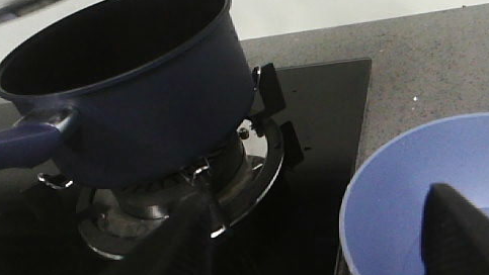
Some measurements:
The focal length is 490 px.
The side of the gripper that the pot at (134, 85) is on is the left.
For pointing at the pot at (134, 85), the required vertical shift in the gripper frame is down.
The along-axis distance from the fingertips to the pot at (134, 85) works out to 19 cm.
